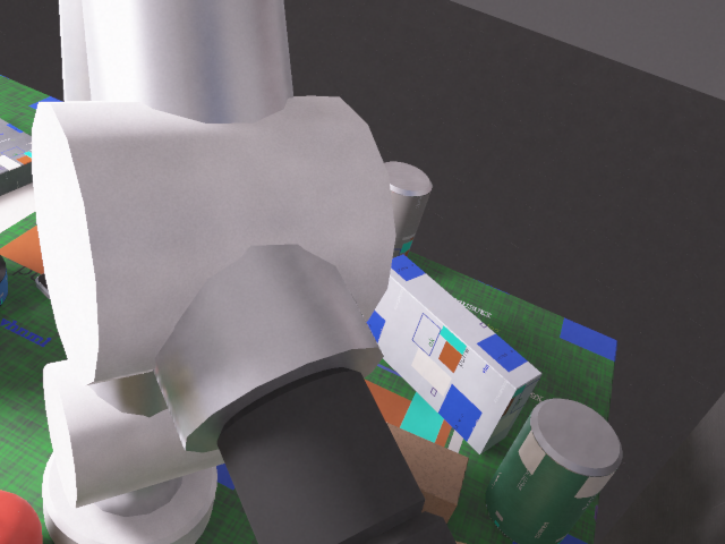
Find the distance between the box seen at (451, 356) and the camera.
~646 mm
Check whether the distance from the camera to the spot at (192, 462) is below 900 mm. Write 1 for yes and 0 for no.
1
How far away from the viewer does the spot at (258, 302) sit?
~209 mm
The spot at (582, 431) — depth?
~552 mm
Could you work out the distance between the box seen at (451, 356) and the spot at (435, 347)?
~19 mm
Determine whether the spot at (435, 347) is positioned at a distance of less than 270 mm from the camera. Write 1 for yes and 0 for no.
0
Nearer to camera: the spot at (401, 311), or the spot at (159, 474)?
the spot at (159, 474)
Measure the spot at (258, 302) to the spot at (401, 311), straight line.
~476 mm
